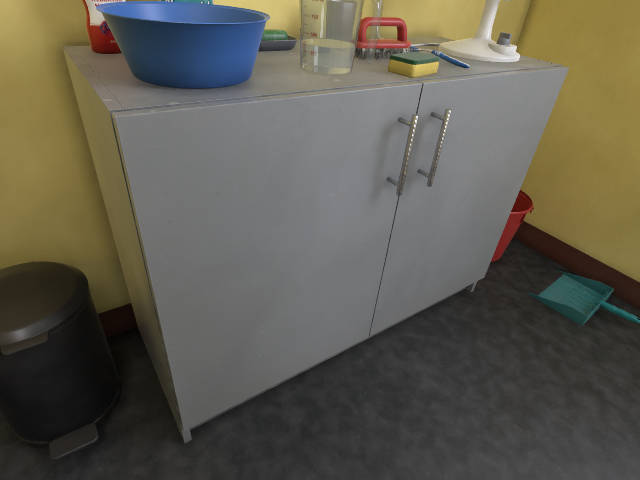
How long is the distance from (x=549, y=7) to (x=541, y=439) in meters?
1.464

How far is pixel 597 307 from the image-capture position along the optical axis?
142.2cm

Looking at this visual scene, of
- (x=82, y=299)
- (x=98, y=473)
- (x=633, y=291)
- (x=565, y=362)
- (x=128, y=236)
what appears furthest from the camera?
(x=633, y=291)

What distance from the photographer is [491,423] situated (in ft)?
3.486

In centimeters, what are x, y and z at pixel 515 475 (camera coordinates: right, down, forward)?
(47.0, 56.6, 95.6)

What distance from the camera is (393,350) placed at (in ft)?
4.072

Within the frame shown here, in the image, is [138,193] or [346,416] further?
[346,416]

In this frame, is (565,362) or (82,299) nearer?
(82,299)

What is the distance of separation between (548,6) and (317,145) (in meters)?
1.338

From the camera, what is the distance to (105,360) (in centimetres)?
95.4

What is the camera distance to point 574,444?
1.032 meters

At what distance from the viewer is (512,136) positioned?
1051 millimetres

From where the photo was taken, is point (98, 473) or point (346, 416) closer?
point (98, 473)

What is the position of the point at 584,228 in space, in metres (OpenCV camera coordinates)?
(1.045, -0.045, 1.571)

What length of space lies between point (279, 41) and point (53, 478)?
3.569 feet

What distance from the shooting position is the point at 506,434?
40.95 inches

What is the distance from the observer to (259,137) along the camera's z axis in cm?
62.2

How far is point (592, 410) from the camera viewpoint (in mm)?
1118

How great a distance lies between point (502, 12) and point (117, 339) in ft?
5.657

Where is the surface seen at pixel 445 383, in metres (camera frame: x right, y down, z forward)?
(0.365, 0.417, 1.156)

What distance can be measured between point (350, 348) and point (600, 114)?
1.215 m

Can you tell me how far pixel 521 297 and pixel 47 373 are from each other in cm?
148.1

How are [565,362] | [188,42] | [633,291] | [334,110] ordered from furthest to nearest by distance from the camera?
[633,291]
[565,362]
[334,110]
[188,42]
